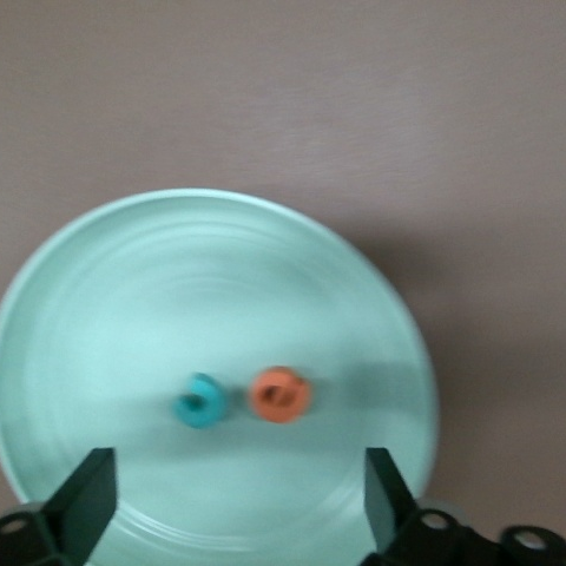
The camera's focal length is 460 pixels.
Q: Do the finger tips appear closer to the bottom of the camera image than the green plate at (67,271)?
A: Yes.
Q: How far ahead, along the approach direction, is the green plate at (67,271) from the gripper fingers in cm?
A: The remaining forward travel before the fingers are even with the green plate at (67,271) is 4.4 cm.
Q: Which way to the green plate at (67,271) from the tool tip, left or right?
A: Relative to the gripper, the green plate at (67,271) is on the left.
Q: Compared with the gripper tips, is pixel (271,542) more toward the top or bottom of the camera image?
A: Pixel (271,542) is closer to the bottom edge than the gripper tips.
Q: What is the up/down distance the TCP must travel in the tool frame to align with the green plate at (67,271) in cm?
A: The up/down move of the end effector in its own frame that lines it up with the green plate at (67,271) is 6.6 cm up.
